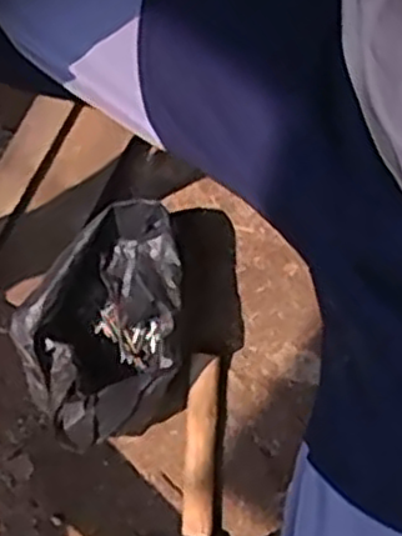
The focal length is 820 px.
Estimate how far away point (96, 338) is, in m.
0.71
